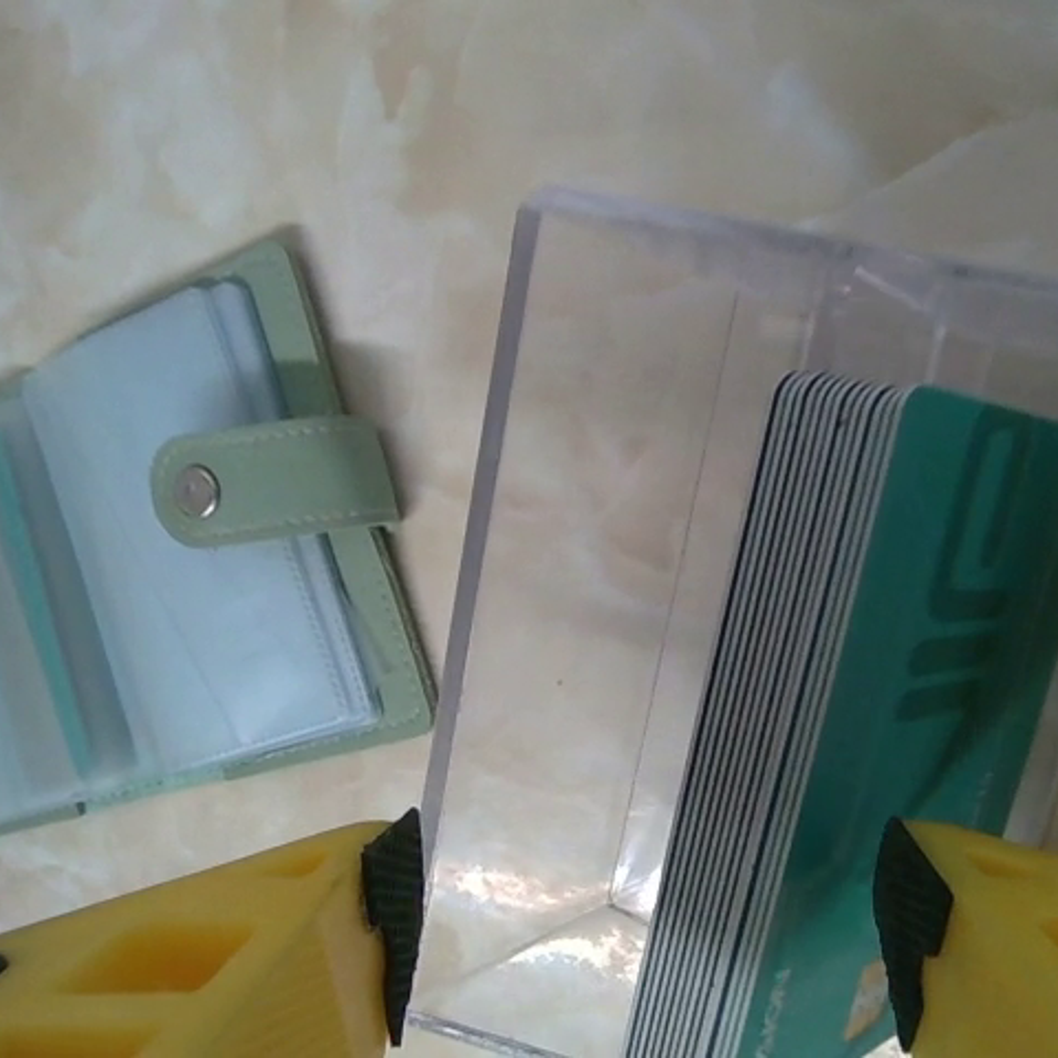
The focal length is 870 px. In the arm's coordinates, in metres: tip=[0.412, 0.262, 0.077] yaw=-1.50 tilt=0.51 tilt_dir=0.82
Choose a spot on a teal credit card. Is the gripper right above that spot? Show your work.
Teal credit card: pixel (990, 490)
Spot straight below the gripper: (647, 866)
Gap right in the picture ≈ 0.034 m
Gap up in the picture ≈ 0.040 m
Picture right, in the arm's axes = (cos(yaw), sin(yaw)) = (cos(-1.50), sin(-1.50)) = (0.071, -0.997)
Picture up, in the arm's axes = (-sin(yaw), cos(yaw)) = (0.997, 0.071)
Move = gap right × picture right + gap up × picture up = 0.034 × (0.071, -0.997) + 0.040 × (0.997, 0.071) = (0.042, -0.031) m
New position = tip + move = (0.412, 0.262) + (0.042, -0.031) = (0.454, 0.231) m
Distance to move = √(0.042² + (-0.031)²) = 0.052 m
Lined up (within 0.02 m)? 0.052 ≥ 0.02, so no
